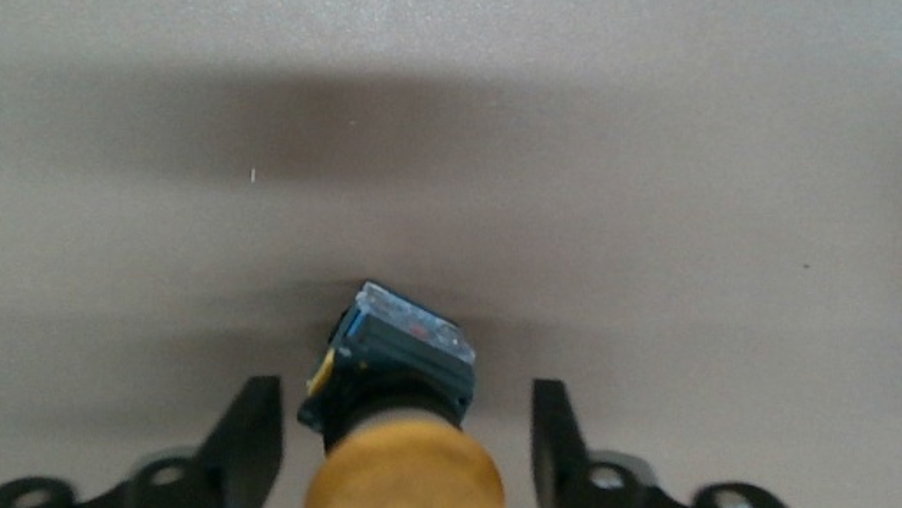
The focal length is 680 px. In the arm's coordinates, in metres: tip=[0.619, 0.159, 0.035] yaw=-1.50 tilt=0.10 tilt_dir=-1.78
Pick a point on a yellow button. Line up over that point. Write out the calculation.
Yellow button: pixel (403, 491)
Going straight down, the gripper lands at: (411, 415)
Error right in the image ≈ -0.003 m
Error up in the image ≈ 0.009 m (measured parallel to the ground, though from here the point appears below the landing spot)
Image right, in the arm's axes = (cos(yaw), sin(yaw)) = (cos(-1.50), sin(-1.50)) = (0.071, -0.997)
Image up, in the arm's axes = (-sin(yaw), cos(yaw)) = (0.997, 0.071)
Move = error right × image right + error up × image up = -0.003 × (0.071, -0.997) + 0.009 × (0.997, 0.071) = (0.009, 0.004) m
New position = tip + move = (0.619, 0.159) + (0.009, 0.004) = (0.628, 0.163) m
Length of the move = √(0.009² + 0.004²) = 0.010 m
Already lined up (within 0.02 m)? 0.010 < 0.02, so yes
